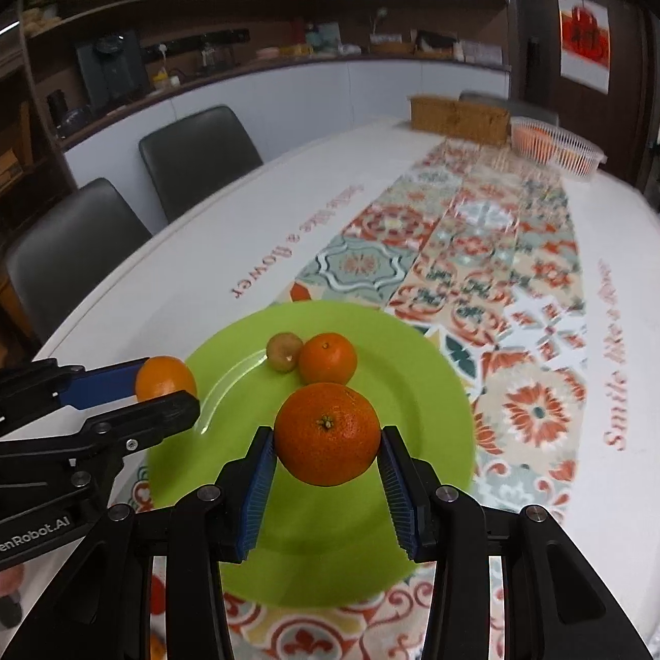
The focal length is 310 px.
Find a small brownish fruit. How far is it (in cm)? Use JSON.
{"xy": [285, 352], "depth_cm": 21.9}
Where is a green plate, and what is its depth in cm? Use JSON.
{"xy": [404, 356], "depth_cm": 21.6}
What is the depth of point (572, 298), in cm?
25.2
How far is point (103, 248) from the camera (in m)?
0.603
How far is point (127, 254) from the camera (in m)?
0.651
